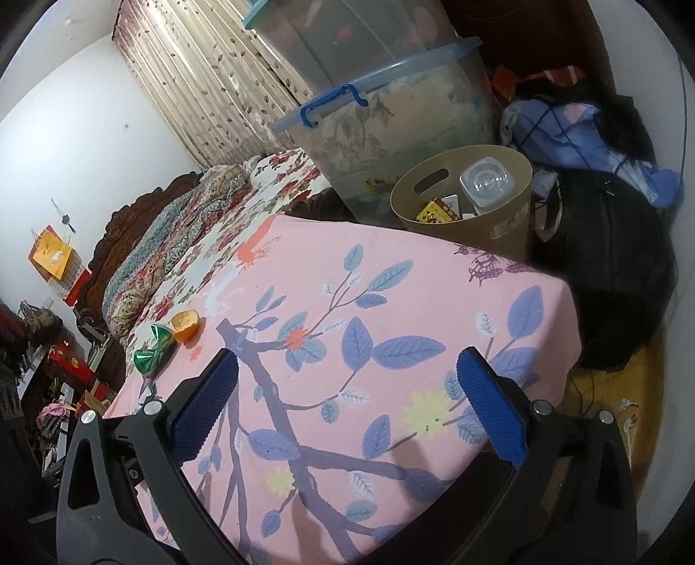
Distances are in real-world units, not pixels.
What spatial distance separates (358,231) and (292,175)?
933mm

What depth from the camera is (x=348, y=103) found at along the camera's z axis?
43.8cm

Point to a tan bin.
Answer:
[474,204]

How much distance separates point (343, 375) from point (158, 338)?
37.9 cm

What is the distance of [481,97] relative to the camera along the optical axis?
0.459 meters

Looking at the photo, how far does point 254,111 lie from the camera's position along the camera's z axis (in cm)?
139.4

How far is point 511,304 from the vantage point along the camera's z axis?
0.555ft

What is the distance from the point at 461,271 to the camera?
21.2 cm

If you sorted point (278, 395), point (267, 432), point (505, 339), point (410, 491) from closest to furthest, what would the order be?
point (410, 491)
point (505, 339)
point (267, 432)
point (278, 395)

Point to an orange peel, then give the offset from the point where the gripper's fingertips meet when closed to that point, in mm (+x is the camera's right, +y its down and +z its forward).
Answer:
[186, 324], offset (-286, 42, 280)

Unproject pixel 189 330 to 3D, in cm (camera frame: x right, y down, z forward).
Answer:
(-26.7, 8.5, 39.1)

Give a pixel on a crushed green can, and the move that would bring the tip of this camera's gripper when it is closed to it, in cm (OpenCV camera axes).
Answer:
(162, 350), offset (-32.9, 9.0, 25.3)

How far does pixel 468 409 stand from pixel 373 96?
0.492 metres

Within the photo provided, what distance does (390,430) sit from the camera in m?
0.154

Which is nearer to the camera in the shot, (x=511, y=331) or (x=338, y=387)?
(x=511, y=331)

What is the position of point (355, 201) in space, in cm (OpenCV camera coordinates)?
(2.2, -21.1, 69.8)

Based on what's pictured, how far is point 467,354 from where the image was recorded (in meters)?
0.103

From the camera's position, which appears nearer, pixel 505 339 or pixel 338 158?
pixel 505 339

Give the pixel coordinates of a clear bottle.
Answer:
(484, 185)

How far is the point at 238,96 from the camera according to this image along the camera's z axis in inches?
51.90

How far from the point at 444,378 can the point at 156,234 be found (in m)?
2.289
